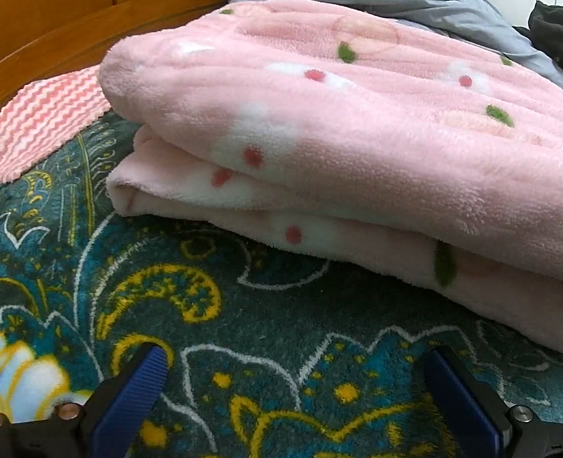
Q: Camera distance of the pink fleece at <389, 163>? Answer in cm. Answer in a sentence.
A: The pink fleece at <389, 163> sits about 7.9 cm away.
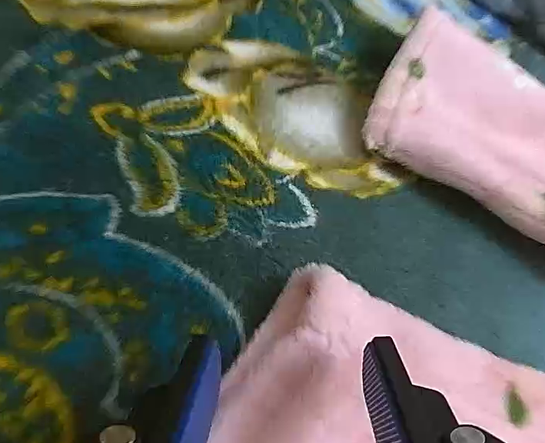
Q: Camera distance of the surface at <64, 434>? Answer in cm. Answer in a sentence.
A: The surface at <64, 434> sits about 11.0 cm away.
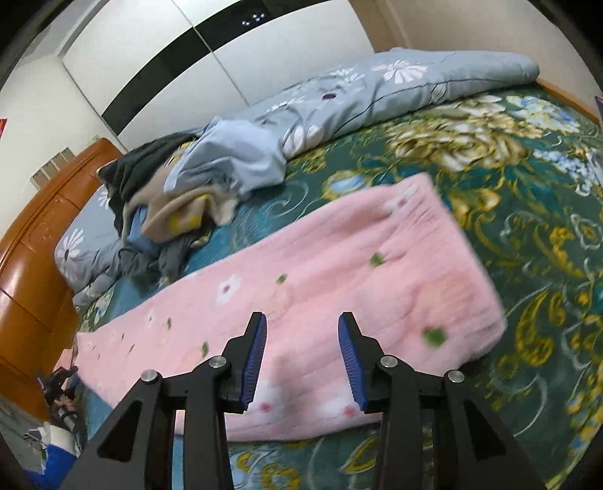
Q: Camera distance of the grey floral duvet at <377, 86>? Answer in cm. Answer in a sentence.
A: The grey floral duvet at <377, 86> sits about 36.2 cm away.
